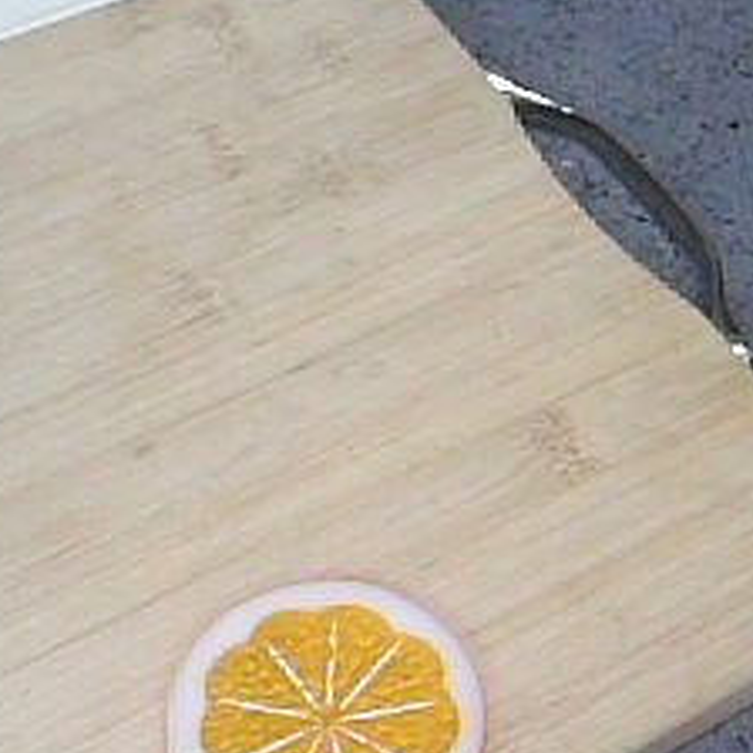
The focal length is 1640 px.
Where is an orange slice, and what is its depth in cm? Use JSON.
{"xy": [331, 700], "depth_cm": 30.7}
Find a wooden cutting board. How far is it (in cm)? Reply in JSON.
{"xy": [166, 307], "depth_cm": 36.7}
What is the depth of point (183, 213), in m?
0.384
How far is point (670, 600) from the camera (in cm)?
32.6
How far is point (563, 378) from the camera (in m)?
0.358
